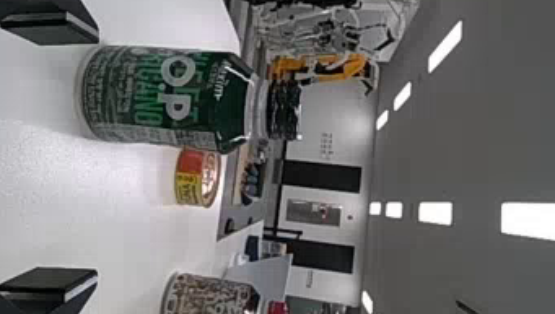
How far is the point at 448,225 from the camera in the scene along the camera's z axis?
4.673 m

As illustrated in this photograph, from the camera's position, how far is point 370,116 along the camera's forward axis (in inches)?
424.47

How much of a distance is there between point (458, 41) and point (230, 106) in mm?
5844

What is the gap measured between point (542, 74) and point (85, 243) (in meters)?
3.771

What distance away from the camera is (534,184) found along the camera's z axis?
9.763ft

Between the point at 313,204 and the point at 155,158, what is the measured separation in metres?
10.603

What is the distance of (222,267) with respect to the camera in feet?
3.810

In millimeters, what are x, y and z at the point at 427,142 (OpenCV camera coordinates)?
(2506, -247, 6030)

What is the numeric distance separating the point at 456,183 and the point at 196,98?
16.292 ft

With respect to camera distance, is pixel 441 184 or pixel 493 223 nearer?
pixel 493 223

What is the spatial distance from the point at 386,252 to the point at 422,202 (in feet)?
8.065

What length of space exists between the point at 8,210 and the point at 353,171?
10.824m

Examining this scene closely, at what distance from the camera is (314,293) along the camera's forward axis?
34.560 ft

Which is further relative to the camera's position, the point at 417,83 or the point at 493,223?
the point at 417,83

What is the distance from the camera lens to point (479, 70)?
433.4 centimetres

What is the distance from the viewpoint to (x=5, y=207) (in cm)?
17.5

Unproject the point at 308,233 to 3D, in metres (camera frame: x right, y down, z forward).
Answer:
(0.919, 2.318, 10.728)

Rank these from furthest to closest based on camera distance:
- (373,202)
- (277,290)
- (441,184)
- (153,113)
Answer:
(373,202) > (441,184) > (277,290) > (153,113)

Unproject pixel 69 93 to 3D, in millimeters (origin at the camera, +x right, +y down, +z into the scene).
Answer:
(-129, -40, 211)

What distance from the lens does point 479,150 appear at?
4046mm

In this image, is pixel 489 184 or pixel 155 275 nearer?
pixel 155 275

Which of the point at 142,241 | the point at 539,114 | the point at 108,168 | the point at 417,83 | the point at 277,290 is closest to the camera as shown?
the point at 108,168

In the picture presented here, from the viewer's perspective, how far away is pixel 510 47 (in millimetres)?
3682
